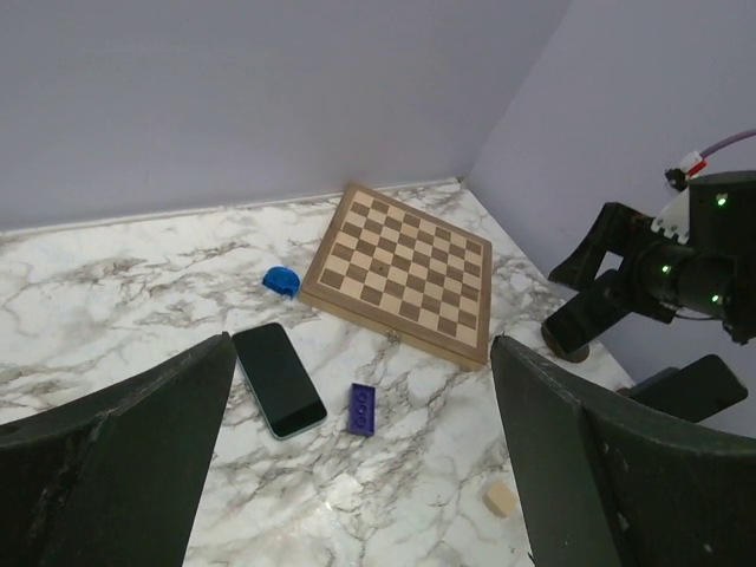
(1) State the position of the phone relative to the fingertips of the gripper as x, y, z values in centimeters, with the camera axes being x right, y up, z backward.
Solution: (-9.8, -12.1, -39.3)
